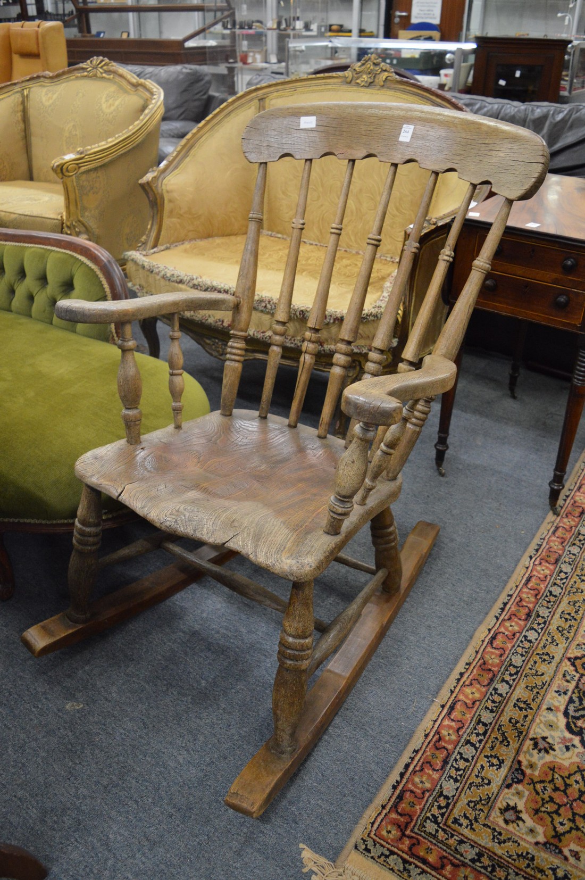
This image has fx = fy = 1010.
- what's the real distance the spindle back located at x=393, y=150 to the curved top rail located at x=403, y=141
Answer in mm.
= 25
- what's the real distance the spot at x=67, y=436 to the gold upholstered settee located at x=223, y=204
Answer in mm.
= 1265
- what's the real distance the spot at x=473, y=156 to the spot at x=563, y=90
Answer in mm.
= 2774
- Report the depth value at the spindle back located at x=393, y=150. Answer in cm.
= 191.7
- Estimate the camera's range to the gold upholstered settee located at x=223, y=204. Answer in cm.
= 309.5
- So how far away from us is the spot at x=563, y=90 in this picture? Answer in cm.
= 429.7
